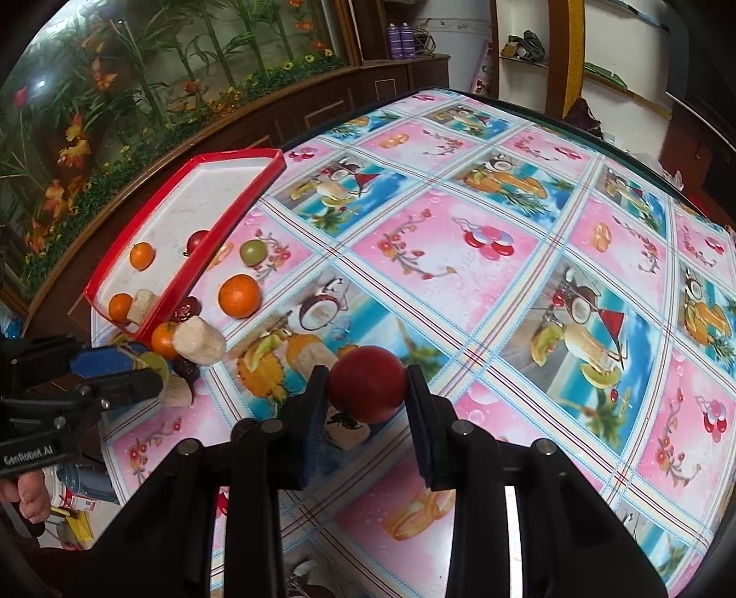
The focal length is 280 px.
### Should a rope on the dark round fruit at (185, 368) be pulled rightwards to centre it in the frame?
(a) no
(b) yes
(b)

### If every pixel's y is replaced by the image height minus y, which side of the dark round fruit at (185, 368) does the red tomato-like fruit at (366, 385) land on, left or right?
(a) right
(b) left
(a)

